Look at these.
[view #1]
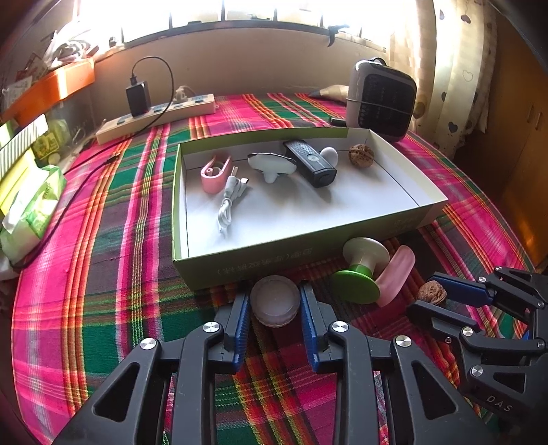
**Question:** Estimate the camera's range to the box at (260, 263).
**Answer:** approx. 12.2 cm

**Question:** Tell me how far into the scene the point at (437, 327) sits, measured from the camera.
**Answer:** approx. 8.7 cm

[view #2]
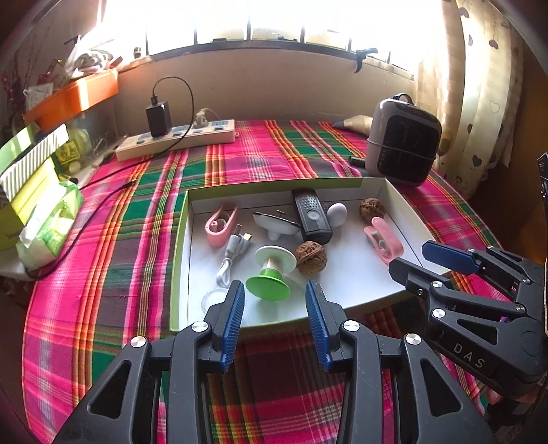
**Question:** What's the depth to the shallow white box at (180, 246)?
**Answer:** approx. 15.9 cm

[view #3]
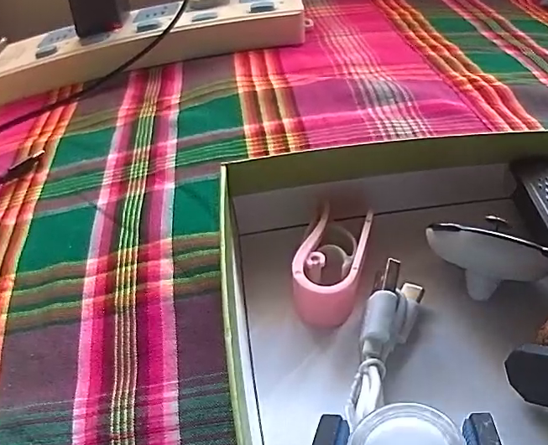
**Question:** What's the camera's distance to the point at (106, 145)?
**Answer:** approx. 27.6 cm

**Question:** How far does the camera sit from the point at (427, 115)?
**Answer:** approx. 26.5 cm

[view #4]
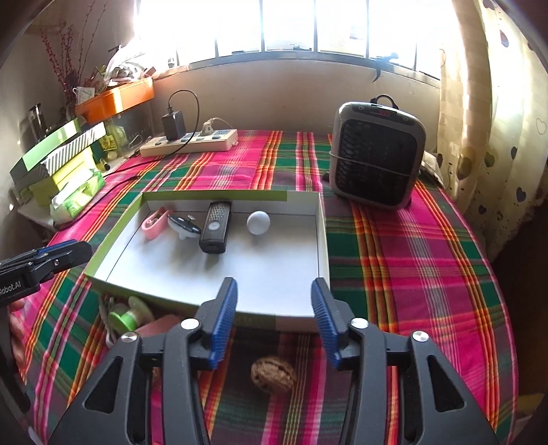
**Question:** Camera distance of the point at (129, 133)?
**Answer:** approx. 49.6 cm

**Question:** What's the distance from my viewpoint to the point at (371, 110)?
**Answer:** approx. 19.5 cm

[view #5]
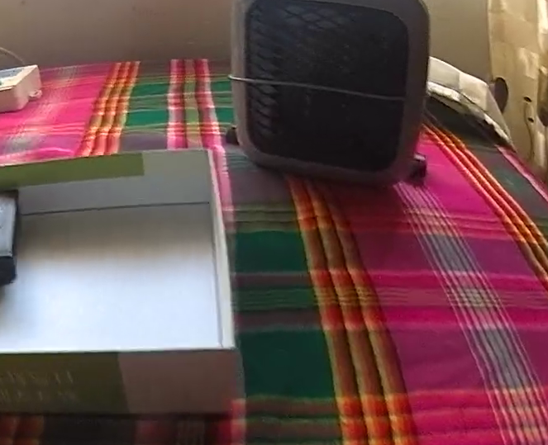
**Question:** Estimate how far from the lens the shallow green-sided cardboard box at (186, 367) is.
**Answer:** approx. 15.6 cm

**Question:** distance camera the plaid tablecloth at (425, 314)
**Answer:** approx. 23.0 cm

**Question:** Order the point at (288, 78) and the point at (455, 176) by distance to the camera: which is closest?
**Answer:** the point at (288, 78)

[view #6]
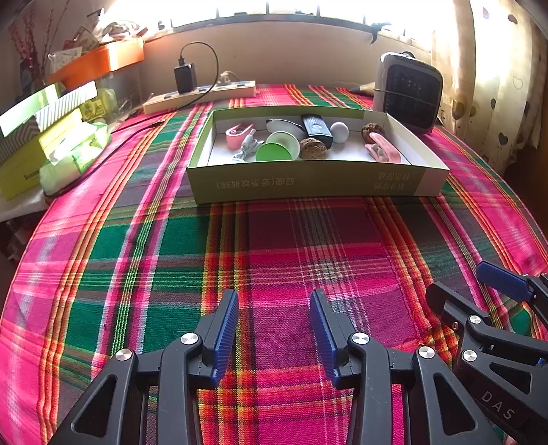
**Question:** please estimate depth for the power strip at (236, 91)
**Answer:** approx. 40.4 cm

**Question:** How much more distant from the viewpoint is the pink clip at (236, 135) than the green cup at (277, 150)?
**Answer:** approx. 5.1 cm

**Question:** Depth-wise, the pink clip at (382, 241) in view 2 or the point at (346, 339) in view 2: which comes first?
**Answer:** the point at (346, 339) in view 2

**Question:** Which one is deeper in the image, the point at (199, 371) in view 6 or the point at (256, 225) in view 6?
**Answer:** the point at (256, 225) in view 6

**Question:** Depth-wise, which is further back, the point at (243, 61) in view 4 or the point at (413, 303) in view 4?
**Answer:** the point at (243, 61) in view 4

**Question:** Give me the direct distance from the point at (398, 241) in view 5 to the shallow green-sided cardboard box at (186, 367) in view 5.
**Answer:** approx. 16.1 cm

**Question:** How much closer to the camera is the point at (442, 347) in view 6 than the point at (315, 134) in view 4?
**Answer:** 39.2 cm

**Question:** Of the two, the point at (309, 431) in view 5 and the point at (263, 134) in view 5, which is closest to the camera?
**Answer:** the point at (309, 431) in view 5

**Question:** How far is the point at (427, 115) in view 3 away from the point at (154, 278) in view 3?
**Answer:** approx. 16.5 cm

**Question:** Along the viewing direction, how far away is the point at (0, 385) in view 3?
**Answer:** approx. 16.8 cm

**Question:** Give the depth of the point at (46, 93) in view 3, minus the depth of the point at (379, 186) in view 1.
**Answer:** 14.2 cm

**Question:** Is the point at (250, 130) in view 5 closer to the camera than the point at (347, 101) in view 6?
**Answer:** yes

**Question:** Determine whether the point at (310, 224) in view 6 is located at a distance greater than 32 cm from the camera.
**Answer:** no

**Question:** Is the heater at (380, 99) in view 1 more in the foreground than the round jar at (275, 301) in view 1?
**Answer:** no

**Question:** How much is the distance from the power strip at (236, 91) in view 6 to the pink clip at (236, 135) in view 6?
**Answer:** approx. 24.8 cm

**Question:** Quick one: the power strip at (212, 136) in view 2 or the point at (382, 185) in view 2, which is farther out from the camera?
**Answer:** the power strip at (212, 136) in view 2

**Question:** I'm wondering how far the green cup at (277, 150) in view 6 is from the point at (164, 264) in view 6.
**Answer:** approx. 12.4 cm

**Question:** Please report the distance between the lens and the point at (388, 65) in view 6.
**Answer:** approx. 25.4 cm

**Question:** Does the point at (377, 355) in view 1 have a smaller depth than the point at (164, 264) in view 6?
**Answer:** yes

